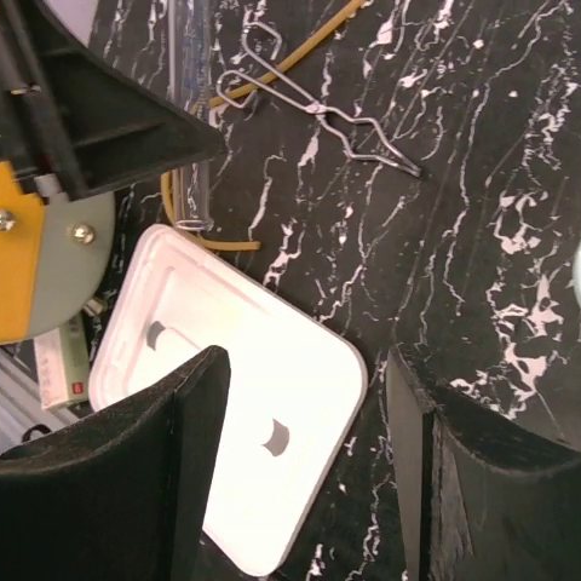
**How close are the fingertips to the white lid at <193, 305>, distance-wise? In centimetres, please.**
approximately 35.2 cm

